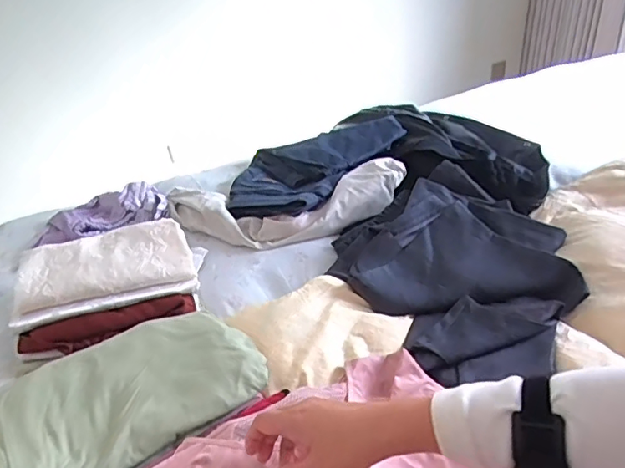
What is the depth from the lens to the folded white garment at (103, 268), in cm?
80.9
